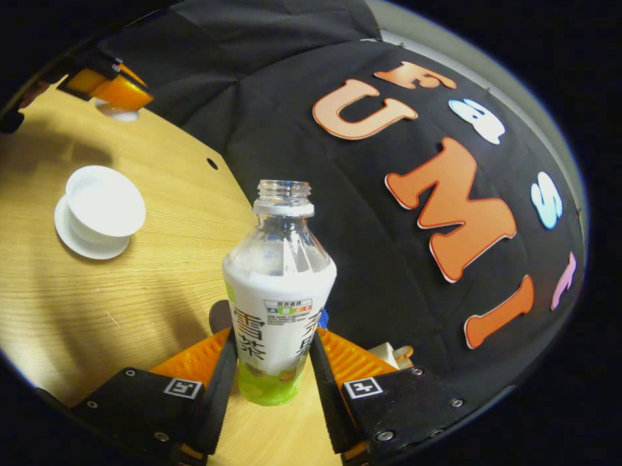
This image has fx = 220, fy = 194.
From the camera's point of view, which is nearer: the spot at pixel column 148, row 230 or the spot at pixel column 173, row 230? Tell me briefly.

the spot at pixel column 148, row 230

Looking at this photo, what's the depth of the spot at pixel column 307, row 347 (inches)? Tell me briefly.

It's roughly 4.7 inches from the lens.

What's the range from the camera to the spot at pixel column 351, row 356 (inches)? Use a full sentence.

The camera is 4.1 inches from the spot at pixel column 351, row 356.

How far back from the lens is the spot at pixel column 304, row 270 (inches)? Tell me briefly.

3.7 inches.

Are the camera and the spot at pixel column 423, row 283 less than 34 inches apart? (yes/no)

yes

